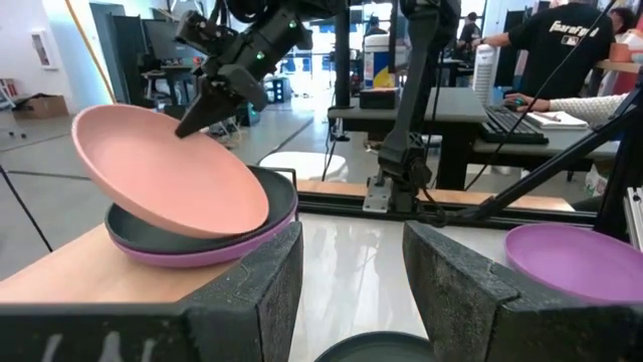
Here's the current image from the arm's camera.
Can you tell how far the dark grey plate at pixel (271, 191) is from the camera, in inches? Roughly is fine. Around 15 inches.
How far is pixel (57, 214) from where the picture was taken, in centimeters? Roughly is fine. Depth: 234 centimeters.
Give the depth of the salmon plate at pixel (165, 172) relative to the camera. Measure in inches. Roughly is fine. Somewhere near 14 inches.
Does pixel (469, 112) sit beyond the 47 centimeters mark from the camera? yes
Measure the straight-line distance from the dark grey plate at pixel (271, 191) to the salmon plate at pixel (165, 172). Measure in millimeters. ~115 millimeters
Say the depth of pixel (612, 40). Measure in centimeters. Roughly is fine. The camera is 214 centimeters from pixel (612, 40).
